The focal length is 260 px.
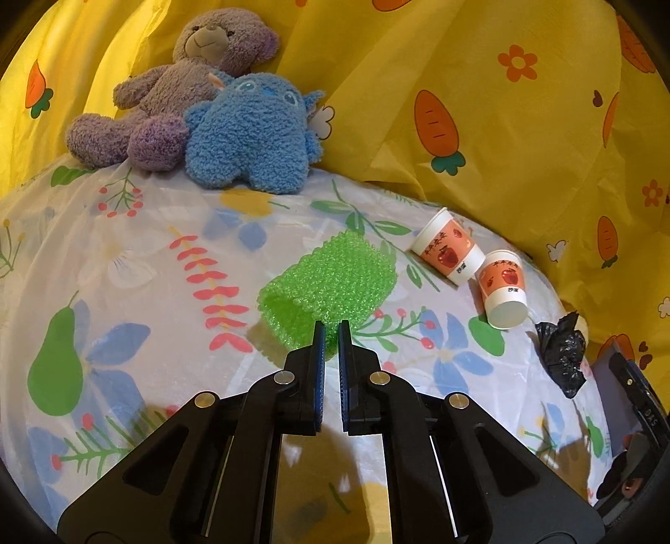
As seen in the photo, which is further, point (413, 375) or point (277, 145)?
point (277, 145)

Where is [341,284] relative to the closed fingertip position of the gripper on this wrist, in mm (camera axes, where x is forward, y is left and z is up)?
(2, -5, 25)

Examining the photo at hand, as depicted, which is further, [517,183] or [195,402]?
[517,183]

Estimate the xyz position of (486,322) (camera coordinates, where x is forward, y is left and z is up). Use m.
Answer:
(0.261, -0.185, -0.066)

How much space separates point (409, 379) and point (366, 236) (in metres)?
0.180

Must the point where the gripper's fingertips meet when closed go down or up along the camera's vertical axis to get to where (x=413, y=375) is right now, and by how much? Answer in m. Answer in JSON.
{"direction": "down", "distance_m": 0.050}

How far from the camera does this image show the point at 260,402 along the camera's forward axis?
62mm

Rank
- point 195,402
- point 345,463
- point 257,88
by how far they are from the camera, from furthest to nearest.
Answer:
point 257,88
point 345,463
point 195,402

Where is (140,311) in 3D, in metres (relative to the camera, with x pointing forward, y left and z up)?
(0.140, 0.135, -0.032)

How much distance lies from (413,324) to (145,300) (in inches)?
8.81

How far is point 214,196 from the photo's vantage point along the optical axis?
0.864 ft

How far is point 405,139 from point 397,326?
335mm

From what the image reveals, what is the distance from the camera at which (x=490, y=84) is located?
11.68 inches

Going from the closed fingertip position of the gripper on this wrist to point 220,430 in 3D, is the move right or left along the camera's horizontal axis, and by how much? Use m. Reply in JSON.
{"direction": "left", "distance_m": 0.031}

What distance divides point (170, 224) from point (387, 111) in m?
0.302

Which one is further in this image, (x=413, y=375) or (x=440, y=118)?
(x=440, y=118)

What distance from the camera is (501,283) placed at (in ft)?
0.810

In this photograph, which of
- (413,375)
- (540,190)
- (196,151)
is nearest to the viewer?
(413,375)

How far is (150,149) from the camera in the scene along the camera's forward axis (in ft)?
0.723

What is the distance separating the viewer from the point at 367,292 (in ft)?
0.457

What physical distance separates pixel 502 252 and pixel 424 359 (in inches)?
7.38

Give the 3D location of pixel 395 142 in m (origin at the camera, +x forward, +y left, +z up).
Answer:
(0.383, -0.108, 0.209)

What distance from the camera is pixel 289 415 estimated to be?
62 millimetres

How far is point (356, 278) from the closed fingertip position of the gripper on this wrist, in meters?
0.033

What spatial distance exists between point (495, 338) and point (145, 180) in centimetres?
45.9

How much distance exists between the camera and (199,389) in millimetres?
123

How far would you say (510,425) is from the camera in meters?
0.154
